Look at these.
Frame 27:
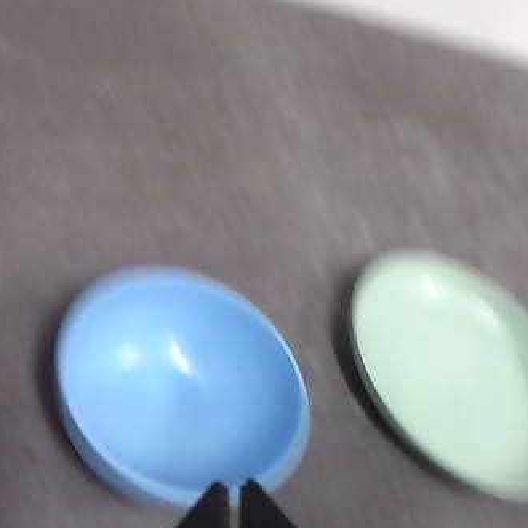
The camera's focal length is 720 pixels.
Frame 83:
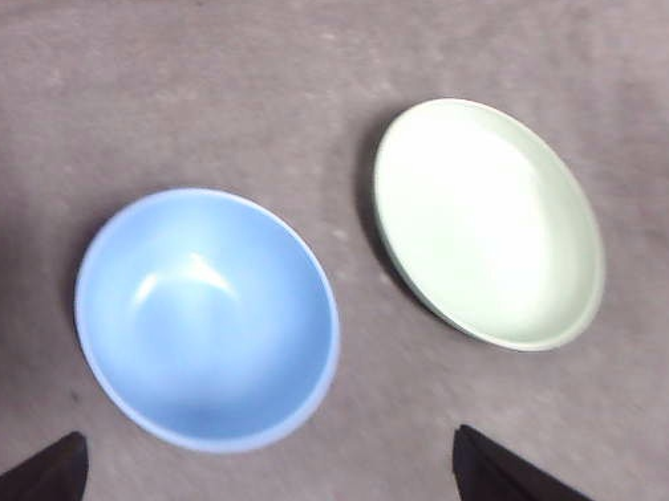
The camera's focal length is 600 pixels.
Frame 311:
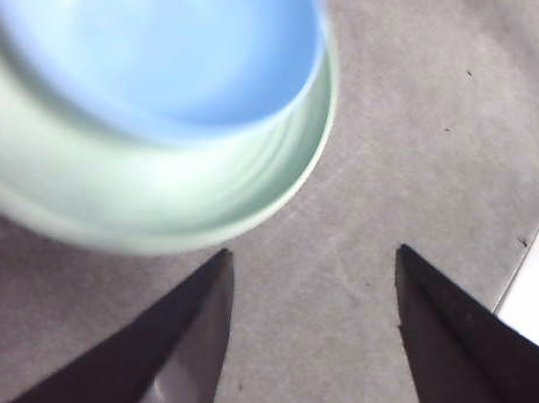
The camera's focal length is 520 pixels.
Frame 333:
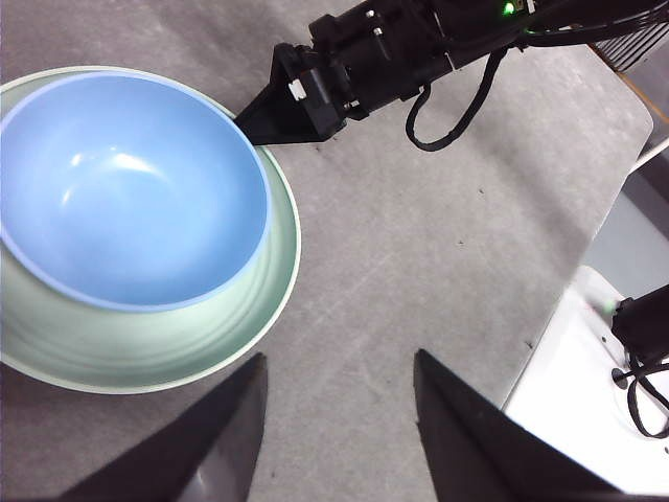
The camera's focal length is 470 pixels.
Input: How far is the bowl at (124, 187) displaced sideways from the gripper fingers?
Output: Left by 132 mm.
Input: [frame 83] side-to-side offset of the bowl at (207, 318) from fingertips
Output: Left by 39 mm.
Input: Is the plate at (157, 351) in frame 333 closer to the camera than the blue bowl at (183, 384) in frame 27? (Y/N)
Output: Y.
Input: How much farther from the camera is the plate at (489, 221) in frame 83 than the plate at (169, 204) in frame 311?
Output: 241 mm.
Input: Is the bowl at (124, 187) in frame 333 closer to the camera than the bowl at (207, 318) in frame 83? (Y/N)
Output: Y.
